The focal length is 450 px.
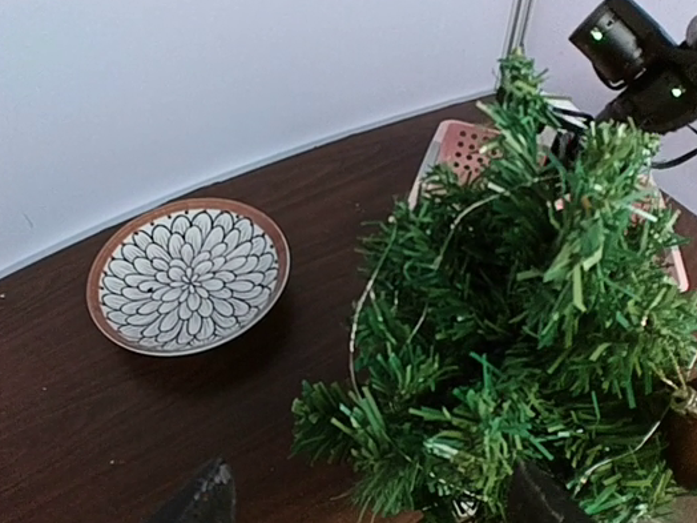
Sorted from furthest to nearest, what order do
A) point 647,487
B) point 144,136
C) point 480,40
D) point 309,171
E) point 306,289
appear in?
point 480,40 > point 309,171 > point 144,136 > point 306,289 > point 647,487

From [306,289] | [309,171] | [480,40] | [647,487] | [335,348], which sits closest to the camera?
[647,487]

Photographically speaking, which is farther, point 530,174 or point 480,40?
point 480,40

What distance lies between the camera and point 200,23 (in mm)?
456

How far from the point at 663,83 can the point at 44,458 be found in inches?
24.13

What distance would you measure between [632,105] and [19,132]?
62.1cm

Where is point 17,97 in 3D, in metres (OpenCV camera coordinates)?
(-0.361, -0.174, 0.374)

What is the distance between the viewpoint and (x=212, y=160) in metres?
0.583

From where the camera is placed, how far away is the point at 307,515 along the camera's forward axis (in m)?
0.295

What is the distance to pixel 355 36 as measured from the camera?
59.6cm

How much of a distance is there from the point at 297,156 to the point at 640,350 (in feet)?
1.838

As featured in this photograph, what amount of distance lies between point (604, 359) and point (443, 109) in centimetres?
71.8

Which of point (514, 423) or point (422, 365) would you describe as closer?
point (514, 423)

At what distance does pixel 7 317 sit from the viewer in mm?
402

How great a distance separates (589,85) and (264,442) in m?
0.791

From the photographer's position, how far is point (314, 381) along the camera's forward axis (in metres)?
0.377

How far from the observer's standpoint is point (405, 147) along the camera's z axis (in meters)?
0.646

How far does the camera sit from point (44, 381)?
35.4cm

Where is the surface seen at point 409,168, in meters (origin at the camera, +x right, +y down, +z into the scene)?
(0.083, -0.129, 0.606)

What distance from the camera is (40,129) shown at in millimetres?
412

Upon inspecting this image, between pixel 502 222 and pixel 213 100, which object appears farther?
pixel 213 100

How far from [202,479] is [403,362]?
99 millimetres

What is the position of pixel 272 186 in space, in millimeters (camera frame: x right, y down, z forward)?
(-99, -96, 568)
